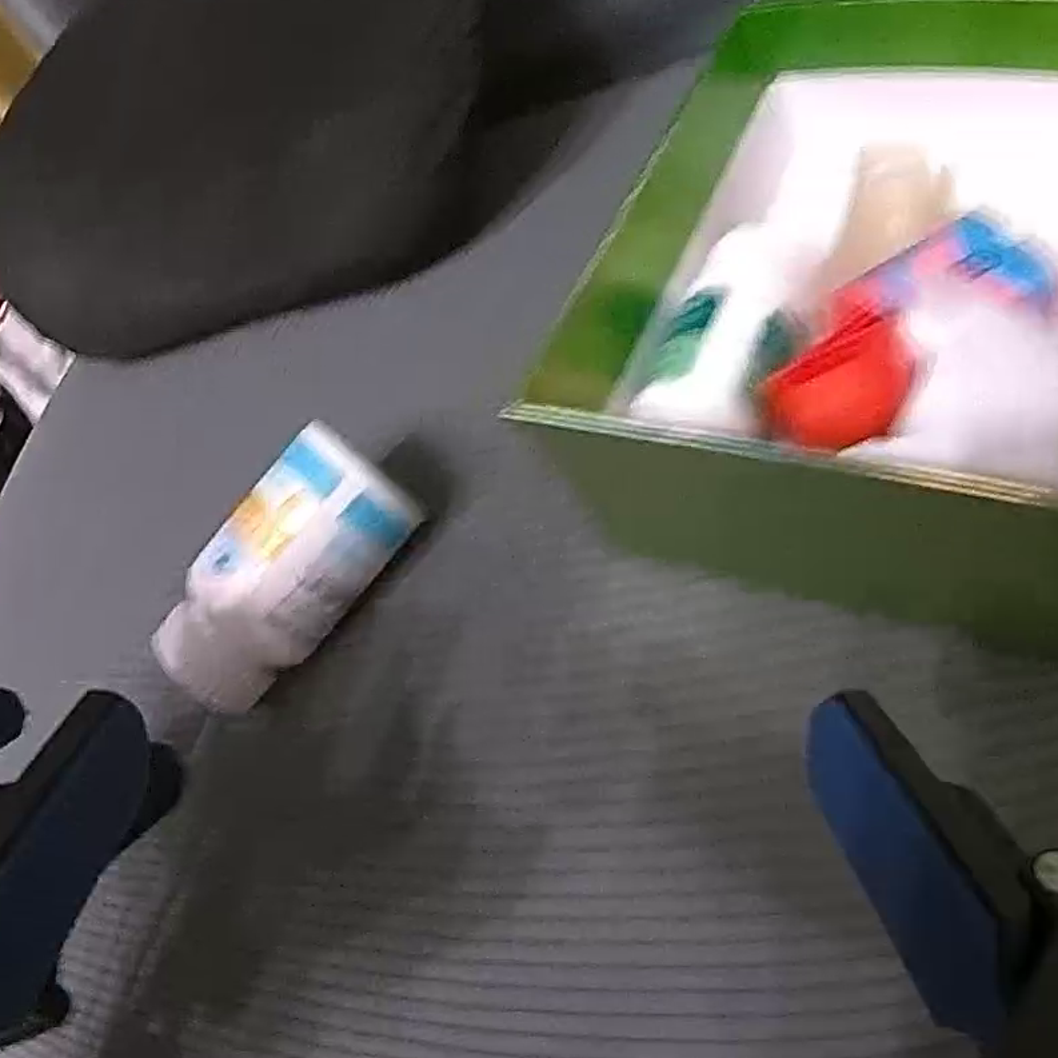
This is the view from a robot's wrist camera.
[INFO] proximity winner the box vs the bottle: box
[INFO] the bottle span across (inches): 2.0
